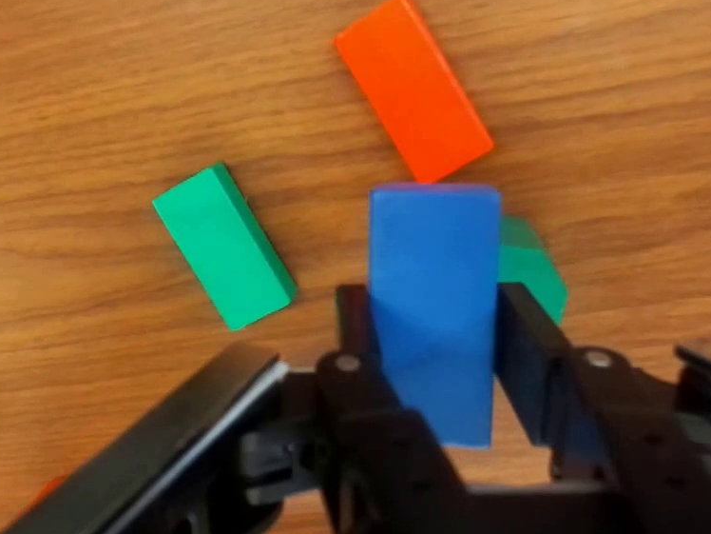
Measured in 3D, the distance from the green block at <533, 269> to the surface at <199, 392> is 0.140 m.
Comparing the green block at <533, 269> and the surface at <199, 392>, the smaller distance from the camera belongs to the surface at <199, 392>.
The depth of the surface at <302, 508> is 0.319 m.
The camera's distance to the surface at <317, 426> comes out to 0.119 m.
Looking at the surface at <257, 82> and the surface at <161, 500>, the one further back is the surface at <257, 82>.
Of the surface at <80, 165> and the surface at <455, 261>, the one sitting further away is the surface at <80, 165>.
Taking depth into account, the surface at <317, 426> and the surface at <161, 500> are 0.034 m apart.
